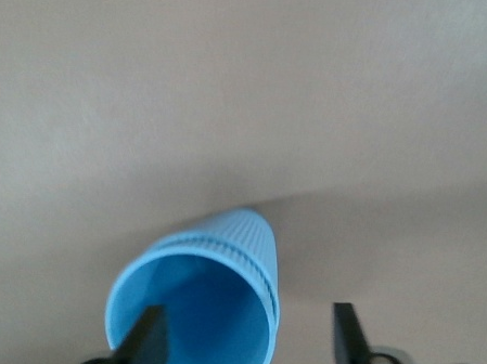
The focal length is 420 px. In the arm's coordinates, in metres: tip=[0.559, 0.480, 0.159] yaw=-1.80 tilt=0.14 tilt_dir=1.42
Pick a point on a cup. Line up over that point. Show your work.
Cup: pixel (210, 272)
Going straight down, the gripper lands at: (259, 296)
Offset right in the image ≈ -0.057 m
Offset up in the image ≈ -0.035 m (as if seen from straight overhead; perspective puts the point's pixel above the landing spot)
Image right, in the arm's axes = (cos(yaw), sin(yaw)) = (cos(-1.80), sin(-1.80)) = (-0.227, -0.974)
Image up, in the arm's axes = (-sin(yaw), cos(yaw)) = (0.974, -0.227)
Move = offset right · image right + offset up · image up = -0.057 · (-0.227, -0.974) + (-0.035) · (0.974, -0.227) = (-0.021, 0.063) m
Target = tip + move = (0.559, 0.480) + (-0.021, 0.063) = (0.538, 0.543) m
Distance to move = √((-0.021)² + 0.063²) = 0.066 m
Lined up before moving (within 0.02 m)? 0.066 ≥ 0.02, so no
